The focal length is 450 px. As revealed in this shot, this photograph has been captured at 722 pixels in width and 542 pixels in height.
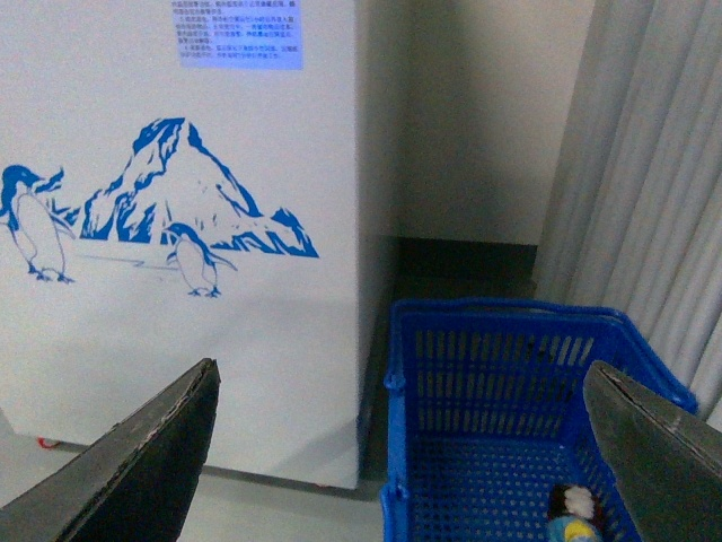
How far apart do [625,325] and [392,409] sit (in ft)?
0.981

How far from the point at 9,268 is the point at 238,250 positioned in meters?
0.266

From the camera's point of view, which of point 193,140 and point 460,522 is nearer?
point 193,140

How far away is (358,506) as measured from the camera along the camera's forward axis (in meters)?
0.673

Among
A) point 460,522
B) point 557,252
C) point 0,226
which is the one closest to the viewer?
point 0,226

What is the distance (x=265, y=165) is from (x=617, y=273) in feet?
1.811

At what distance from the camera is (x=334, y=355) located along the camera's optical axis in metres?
0.506

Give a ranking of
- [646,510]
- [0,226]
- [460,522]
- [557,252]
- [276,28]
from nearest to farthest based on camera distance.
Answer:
[646,510]
[276,28]
[0,226]
[460,522]
[557,252]

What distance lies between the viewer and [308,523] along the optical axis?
64.7cm

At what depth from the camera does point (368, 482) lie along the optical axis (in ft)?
2.310

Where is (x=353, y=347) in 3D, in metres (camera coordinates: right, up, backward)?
(-0.009, -0.078, -0.499)

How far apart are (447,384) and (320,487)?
0.252 m

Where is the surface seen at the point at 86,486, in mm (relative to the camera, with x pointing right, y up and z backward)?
(-40, -30, -64)

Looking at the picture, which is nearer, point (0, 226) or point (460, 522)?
point (0, 226)

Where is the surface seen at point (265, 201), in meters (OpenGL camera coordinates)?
(-0.088, 0.069, -0.415)

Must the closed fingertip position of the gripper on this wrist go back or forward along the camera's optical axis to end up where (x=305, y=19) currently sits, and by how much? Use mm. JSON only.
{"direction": "forward", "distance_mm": 239}

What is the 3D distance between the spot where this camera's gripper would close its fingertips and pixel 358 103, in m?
0.324

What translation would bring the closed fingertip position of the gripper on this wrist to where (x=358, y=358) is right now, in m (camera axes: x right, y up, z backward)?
(-0.011, -0.071, -0.412)

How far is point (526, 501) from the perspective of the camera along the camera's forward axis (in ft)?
2.165

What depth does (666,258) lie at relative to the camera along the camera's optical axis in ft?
1.740

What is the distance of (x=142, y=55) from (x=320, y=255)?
0.225 metres

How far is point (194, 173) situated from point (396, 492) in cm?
36.0

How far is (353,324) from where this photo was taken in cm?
48.2

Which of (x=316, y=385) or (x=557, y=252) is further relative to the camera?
(x=557, y=252)

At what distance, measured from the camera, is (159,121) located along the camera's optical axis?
38.8 centimetres

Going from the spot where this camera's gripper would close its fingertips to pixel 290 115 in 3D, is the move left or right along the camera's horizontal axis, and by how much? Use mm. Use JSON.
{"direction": "left", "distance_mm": 67}

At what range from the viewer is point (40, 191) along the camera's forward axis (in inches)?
17.14
